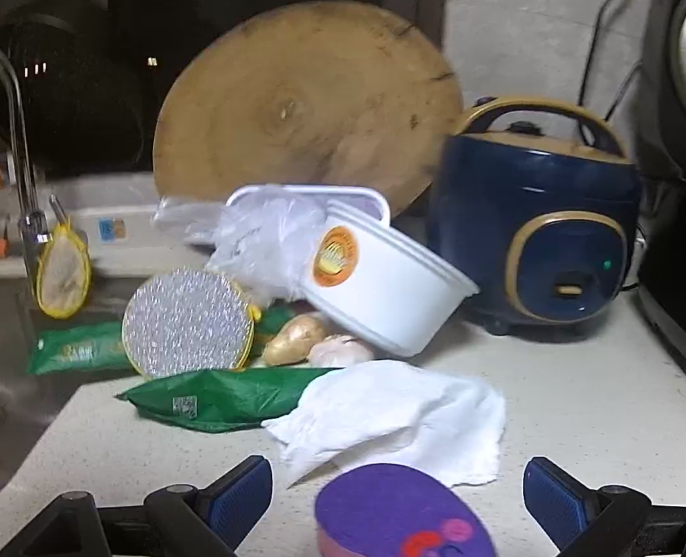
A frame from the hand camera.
more remote of the spot at (272,116) and the spot at (231,352)	spot at (272,116)
lens-to-spot at (159,140) distance (mm)	609
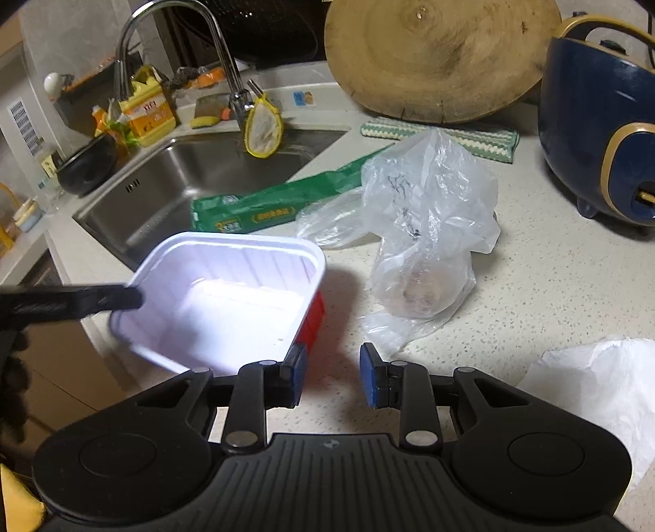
more remote of the spot at (502,75) and the spot at (395,388)	spot at (502,75)
lens-to-spot at (475,337) distance (mm)	197
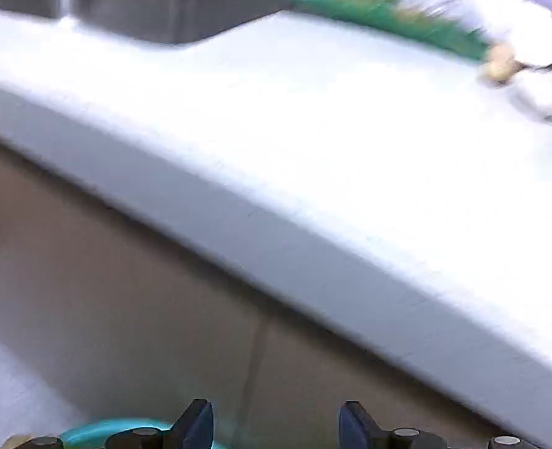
more remote of the spot at (525,376) and the spot at (35,45)	spot at (35,45)
lens-to-spot at (429,443) distance (mm)	86
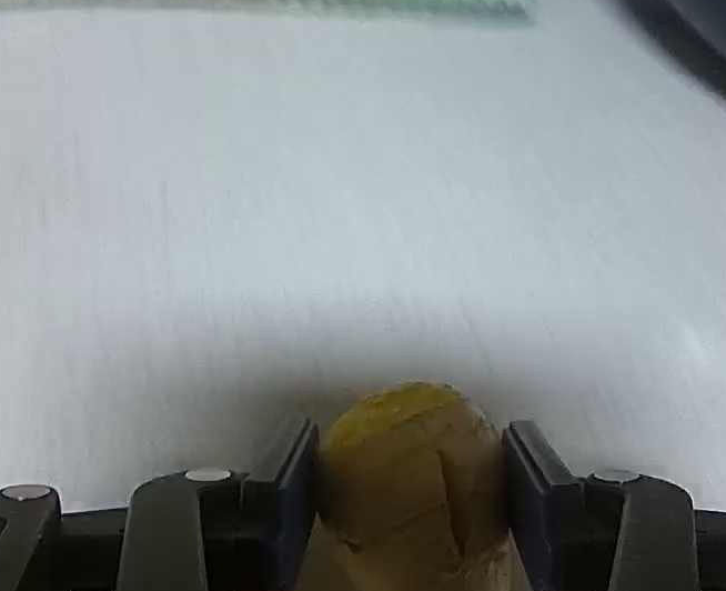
more remote of the spot at (575,309) and the spot at (488,523)	spot at (575,309)
lens-to-spot at (613,182) distance (mm)	257
